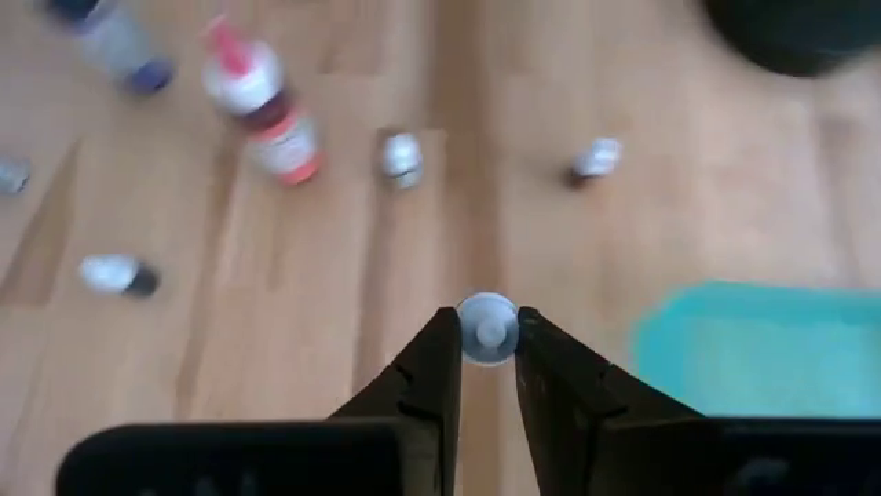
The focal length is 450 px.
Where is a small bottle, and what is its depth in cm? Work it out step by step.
Pixel: (114, 274)
Opposite edges: (79, 269), (159, 279)
Apparent size = √((159 - 79)² + (279 - 269)²) = 81 px
Real size ≈ 4.2 cm
Distance from the camera = focal length · real size / apparent size = 450 · 4.2 / 81 = 23.3 cm
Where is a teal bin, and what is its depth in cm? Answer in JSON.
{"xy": [750, 350], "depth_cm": 27.3}
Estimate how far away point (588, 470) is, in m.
0.061
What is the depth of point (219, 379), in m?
0.256
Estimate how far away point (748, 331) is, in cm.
27.6
